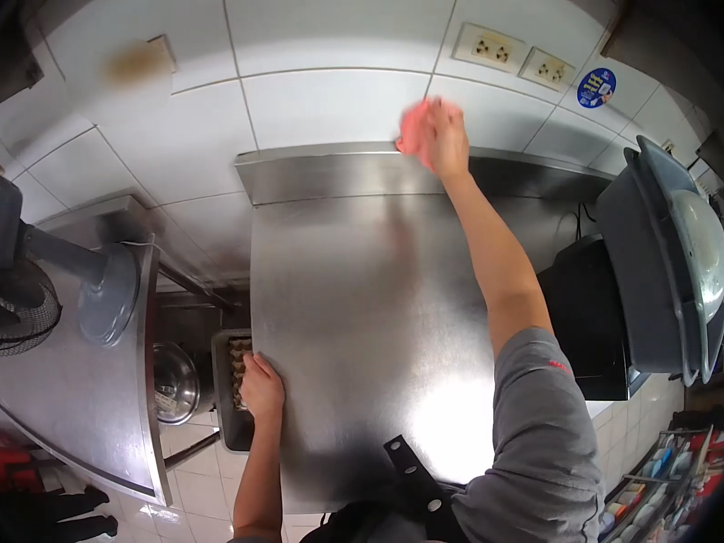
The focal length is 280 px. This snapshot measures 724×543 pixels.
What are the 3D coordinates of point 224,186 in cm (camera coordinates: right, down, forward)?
(-28.8, -17.8, 51.6)

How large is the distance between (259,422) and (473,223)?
0.480 metres

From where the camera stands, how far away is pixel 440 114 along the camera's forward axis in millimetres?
406

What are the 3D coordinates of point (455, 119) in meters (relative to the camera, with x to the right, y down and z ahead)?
(0.159, -0.252, 0.395)

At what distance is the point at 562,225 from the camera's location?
730 mm

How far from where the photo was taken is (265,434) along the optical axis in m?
0.395

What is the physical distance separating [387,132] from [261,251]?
0.368 meters

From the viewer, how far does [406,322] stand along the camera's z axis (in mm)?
538

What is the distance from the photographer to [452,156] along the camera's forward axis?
41.2 centimetres

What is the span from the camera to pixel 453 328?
546 mm

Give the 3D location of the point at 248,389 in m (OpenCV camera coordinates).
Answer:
(-0.202, 0.213, 0.438)

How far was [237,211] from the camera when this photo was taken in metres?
0.631

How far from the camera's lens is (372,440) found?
0.465 m

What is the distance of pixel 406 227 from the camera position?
756 millimetres
